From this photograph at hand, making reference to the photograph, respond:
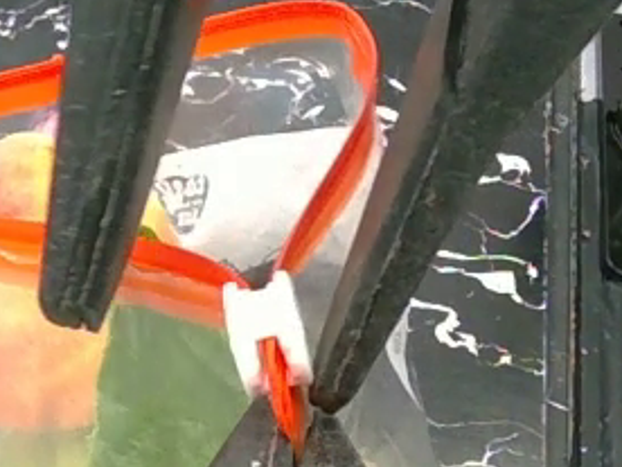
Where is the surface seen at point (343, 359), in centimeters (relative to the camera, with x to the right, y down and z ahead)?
(0.5, 1.7, 13.3)

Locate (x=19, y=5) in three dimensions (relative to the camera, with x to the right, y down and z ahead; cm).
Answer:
(-17.1, -13.3, 58.3)

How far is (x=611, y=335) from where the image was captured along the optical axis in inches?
19.41

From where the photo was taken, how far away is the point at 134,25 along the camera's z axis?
114 mm

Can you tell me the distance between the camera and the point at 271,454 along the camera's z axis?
0.392 feet

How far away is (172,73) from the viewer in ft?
0.400

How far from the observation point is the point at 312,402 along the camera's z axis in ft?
0.438

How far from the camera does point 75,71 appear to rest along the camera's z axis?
0.117 metres

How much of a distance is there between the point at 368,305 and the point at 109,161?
0.128 ft

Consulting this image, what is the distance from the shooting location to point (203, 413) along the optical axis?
16.1cm

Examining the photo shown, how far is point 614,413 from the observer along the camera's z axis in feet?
1.540

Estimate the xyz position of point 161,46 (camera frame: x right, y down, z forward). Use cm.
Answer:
(-1.8, -2.2, 11.6)

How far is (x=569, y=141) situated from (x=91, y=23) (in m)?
0.484

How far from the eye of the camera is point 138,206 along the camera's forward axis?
0.424 ft
